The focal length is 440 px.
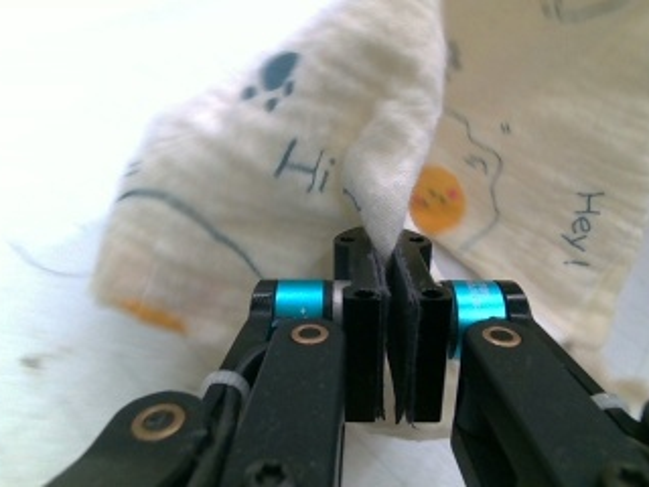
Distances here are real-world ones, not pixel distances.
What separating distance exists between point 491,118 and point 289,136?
0.333 ft

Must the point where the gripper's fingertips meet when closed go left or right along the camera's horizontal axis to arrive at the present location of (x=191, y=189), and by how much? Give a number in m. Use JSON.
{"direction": "left", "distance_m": 0.047}

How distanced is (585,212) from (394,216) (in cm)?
11.6

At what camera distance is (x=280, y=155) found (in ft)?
0.373

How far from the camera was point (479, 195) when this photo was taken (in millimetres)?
180

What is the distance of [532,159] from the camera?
174 millimetres

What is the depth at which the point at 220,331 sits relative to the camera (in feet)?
0.443

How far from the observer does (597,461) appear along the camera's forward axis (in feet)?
0.151

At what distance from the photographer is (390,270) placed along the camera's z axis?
9.7 cm

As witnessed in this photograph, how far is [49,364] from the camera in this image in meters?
0.146

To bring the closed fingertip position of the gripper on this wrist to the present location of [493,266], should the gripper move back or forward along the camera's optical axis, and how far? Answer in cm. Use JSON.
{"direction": "forward", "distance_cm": 6.9}

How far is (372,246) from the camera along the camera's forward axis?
0.099 meters

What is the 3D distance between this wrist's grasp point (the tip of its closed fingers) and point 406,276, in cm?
2.8

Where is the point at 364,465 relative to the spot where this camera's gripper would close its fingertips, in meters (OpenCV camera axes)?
(0.000, 0.064, 0.028)

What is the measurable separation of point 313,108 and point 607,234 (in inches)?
5.41

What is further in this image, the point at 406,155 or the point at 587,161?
the point at 587,161

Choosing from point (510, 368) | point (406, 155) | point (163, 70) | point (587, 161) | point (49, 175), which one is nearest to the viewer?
point (510, 368)

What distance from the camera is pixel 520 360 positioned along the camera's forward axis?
0.208 ft

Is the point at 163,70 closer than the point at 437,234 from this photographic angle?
No

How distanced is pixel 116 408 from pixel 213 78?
0.193 meters

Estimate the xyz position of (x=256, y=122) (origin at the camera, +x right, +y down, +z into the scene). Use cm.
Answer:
(-1.7, -3.1, 11.4)

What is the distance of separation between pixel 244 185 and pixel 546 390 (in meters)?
0.085

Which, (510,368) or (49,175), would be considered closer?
(510,368)

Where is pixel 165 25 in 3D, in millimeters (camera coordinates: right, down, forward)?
(-105, -144, 290)

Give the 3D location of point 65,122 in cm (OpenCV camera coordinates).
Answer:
(-12.7, -5.9, 21.8)

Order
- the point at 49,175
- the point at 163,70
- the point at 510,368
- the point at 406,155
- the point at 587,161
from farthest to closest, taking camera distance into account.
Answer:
the point at 163,70 → the point at 49,175 → the point at 587,161 → the point at 406,155 → the point at 510,368

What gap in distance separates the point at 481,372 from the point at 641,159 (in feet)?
0.504
